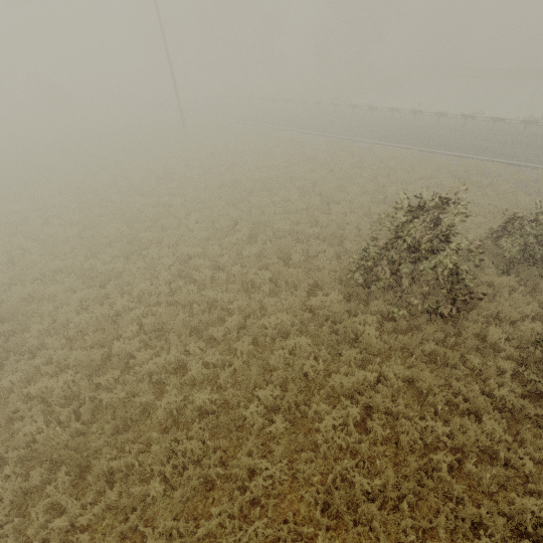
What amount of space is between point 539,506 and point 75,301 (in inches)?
488

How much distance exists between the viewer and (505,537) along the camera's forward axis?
4975mm

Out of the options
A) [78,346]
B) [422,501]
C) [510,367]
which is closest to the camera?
[422,501]

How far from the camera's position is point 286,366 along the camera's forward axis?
8.05 meters

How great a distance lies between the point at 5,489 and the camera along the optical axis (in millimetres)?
5922

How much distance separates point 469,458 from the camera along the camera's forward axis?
6.18m

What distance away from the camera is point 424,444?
254 inches

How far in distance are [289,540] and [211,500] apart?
164 centimetres

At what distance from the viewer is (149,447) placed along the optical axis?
690 cm

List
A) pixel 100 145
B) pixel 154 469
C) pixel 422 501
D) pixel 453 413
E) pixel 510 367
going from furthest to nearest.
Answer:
pixel 100 145
pixel 510 367
pixel 453 413
pixel 154 469
pixel 422 501

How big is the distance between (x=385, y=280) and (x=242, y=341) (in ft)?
15.2

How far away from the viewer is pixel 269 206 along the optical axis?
15.5 metres

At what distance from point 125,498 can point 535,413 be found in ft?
26.2

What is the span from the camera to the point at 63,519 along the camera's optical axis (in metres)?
5.99

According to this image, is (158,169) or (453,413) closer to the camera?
(453,413)

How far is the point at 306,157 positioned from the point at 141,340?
15364 millimetres

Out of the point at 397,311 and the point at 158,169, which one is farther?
the point at 158,169

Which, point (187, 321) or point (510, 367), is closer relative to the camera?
point (510, 367)

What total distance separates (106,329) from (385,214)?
28.5ft

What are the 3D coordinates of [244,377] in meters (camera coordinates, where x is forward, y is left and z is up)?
(7.67, 0.62, -2.53)

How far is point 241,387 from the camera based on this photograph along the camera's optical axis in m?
7.80
